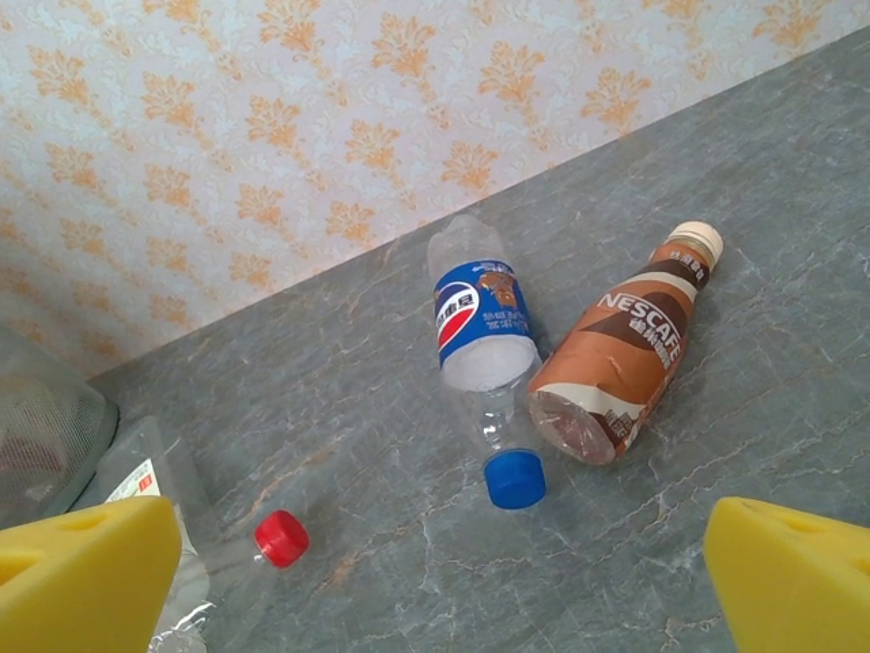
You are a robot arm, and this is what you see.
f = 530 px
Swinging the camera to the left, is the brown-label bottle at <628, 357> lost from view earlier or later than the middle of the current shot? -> earlier
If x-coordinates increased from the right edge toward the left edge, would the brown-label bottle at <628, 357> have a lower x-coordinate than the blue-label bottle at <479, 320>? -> yes
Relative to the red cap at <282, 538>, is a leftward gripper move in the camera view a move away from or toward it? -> toward
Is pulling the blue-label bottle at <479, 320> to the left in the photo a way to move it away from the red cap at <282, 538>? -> no
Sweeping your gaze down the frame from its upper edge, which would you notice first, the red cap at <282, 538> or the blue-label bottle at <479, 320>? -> the blue-label bottle
